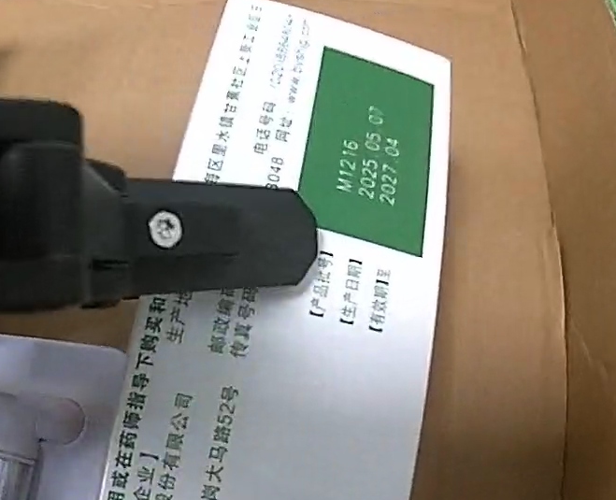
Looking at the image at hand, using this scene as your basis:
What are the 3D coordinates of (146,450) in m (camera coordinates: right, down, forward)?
(-0.030, 0.037, 0.100)

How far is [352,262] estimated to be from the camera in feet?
0.402

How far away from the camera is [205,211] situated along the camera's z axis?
0.305 feet

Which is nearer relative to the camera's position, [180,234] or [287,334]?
[180,234]

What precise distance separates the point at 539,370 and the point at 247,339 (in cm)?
9.3

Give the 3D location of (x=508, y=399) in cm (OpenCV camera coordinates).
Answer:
(5.8, 4.0, 15.2)

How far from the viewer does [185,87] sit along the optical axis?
22.7cm

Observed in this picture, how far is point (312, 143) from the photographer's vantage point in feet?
0.419

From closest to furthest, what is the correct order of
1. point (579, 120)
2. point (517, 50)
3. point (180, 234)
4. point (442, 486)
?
point (180, 234), point (442, 486), point (579, 120), point (517, 50)

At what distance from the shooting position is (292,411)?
0.355 feet

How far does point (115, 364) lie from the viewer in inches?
5.98

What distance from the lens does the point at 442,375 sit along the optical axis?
0.158m

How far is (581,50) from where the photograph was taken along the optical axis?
163 mm

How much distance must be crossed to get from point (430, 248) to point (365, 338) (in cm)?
2.7

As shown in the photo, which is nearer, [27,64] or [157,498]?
[157,498]

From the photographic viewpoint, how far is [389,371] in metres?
0.116

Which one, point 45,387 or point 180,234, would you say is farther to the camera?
point 45,387

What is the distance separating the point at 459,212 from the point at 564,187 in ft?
0.121

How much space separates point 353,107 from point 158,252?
70 millimetres

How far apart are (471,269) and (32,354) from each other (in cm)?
13.7

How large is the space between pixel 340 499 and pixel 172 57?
201 millimetres

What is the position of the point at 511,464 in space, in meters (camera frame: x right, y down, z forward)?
(0.058, 0.056, 0.143)

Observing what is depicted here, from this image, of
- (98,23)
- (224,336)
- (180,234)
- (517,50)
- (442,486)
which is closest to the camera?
(180,234)
